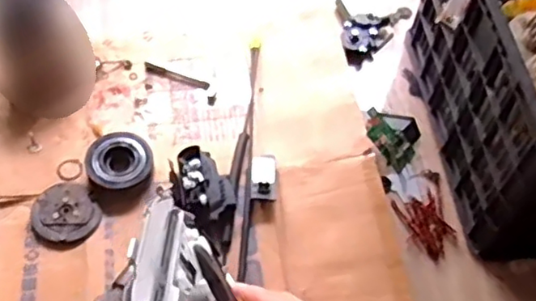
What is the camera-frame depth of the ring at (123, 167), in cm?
94.2
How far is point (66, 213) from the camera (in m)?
0.904
